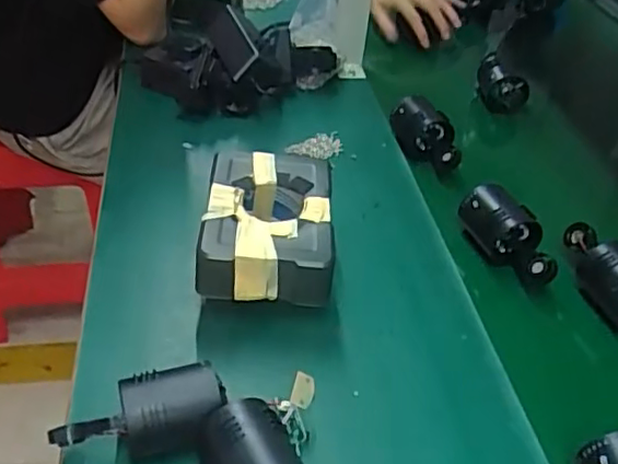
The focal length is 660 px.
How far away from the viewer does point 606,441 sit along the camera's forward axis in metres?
0.467

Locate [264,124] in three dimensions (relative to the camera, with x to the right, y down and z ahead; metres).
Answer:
(-0.058, -0.138, 0.851)

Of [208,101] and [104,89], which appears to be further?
[104,89]

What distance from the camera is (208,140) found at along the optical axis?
0.806m

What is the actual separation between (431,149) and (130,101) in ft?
1.356

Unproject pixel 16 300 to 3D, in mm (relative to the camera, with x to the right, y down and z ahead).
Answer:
(-653, 152, 1445)

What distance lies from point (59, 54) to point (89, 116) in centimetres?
12.8

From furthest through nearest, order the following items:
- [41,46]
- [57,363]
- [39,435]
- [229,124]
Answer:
[57,363], [39,435], [41,46], [229,124]

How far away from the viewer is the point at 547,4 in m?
1.322

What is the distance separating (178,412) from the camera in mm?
438

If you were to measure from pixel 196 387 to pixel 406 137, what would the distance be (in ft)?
1.616

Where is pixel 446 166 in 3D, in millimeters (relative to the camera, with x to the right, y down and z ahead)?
(160, -76, 791)

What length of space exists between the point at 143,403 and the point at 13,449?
40.25 inches

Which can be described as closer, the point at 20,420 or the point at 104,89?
the point at 104,89

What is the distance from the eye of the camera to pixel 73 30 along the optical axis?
100.4 centimetres

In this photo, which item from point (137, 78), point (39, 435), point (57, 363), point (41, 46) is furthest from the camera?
point (57, 363)

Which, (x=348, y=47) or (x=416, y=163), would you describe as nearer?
(x=416, y=163)

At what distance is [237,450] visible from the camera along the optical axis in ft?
1.364

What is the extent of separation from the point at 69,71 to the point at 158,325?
1.657ft

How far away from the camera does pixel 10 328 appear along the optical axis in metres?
1.481

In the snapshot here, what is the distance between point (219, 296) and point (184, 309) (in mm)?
246

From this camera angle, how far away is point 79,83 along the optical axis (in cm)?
108.0

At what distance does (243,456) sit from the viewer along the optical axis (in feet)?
1.354
